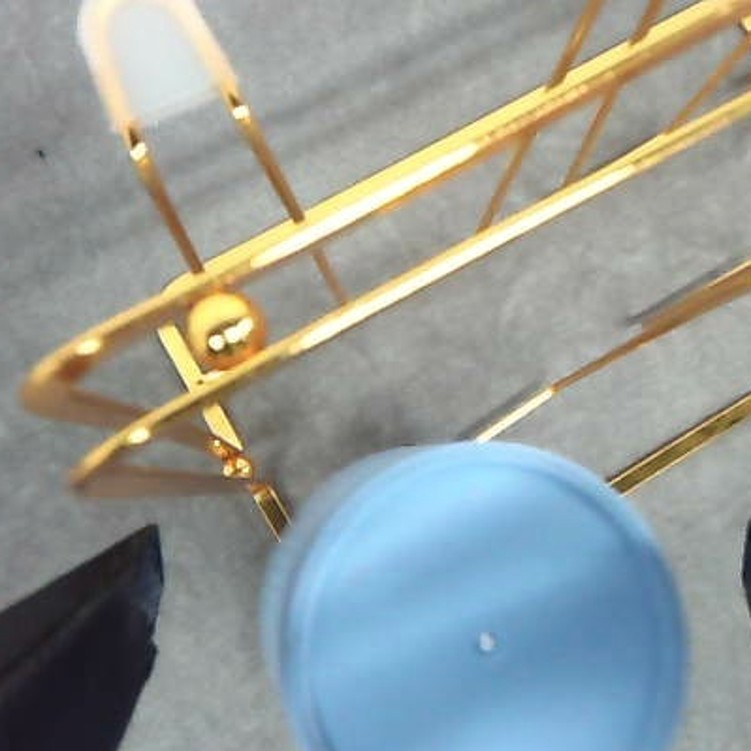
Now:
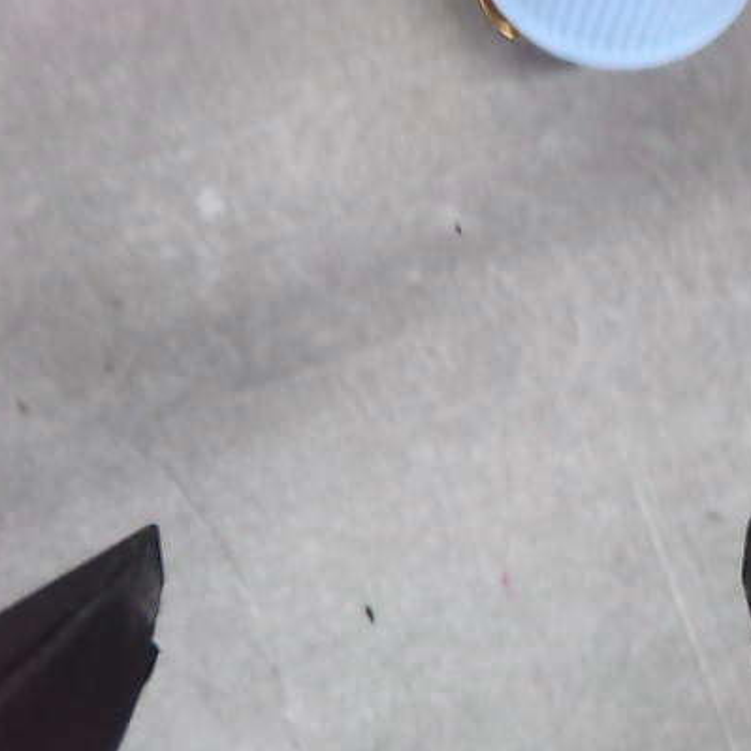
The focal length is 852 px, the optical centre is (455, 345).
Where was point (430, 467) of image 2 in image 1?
out of view
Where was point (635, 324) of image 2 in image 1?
out of view
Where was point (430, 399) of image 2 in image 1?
out of view
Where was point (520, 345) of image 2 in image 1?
out of view
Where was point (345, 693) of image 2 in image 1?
out of view
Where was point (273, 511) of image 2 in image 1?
out of view
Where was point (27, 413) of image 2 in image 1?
out of view
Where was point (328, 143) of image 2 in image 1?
out of view
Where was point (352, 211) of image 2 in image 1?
out of view
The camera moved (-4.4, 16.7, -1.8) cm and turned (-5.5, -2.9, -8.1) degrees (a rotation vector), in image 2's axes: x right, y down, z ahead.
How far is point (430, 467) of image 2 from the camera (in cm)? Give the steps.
In image 1: out of view, so can't triangulate
Depth by eye ≈ 27.6 cm
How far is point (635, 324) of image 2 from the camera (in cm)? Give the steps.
In image 1: out of view, so can't triangulate
Depth by eye ≈ 28.4 cm
